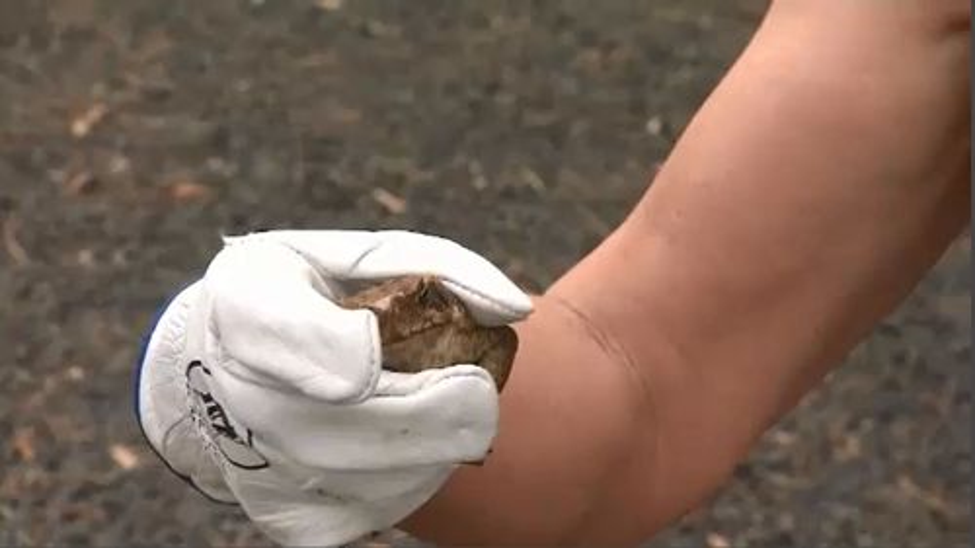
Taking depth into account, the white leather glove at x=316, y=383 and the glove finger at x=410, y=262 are 0.062 metres apart.
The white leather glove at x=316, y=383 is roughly 0.123 metres across.
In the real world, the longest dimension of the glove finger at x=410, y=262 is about 0.088 metres.
